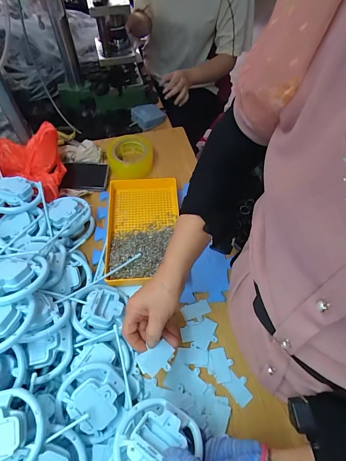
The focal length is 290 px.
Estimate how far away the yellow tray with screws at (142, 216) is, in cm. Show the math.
Endpoints: (145, 178), (137, 285)
True size ~ 22.0 cm
Size in the image = sqrt((145 - 137)**2 + (285 - 178)**2) = 107 px
Distance = focal length * true size / size in the image = 290 * 22.0 / 107 = 59.6 cm
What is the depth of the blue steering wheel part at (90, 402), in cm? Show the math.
Endpoints: (90, 364), (90, 443)
True size ~ 11.1 cm
Size in the image = 443 - 364 = 79 px
Distance = focal length * true size / size in the image = 290 * 11.1 / 79 = 40.7 cm
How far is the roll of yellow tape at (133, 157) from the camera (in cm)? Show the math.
Endpoints: (106, 156), (153, 156)
True size ~ 11.5 cm
Size in the image = 153 - 106 = 47 px
Distance = focal length * true size / size in the image = 290 * 11.5 / 47 = 71.0 cm
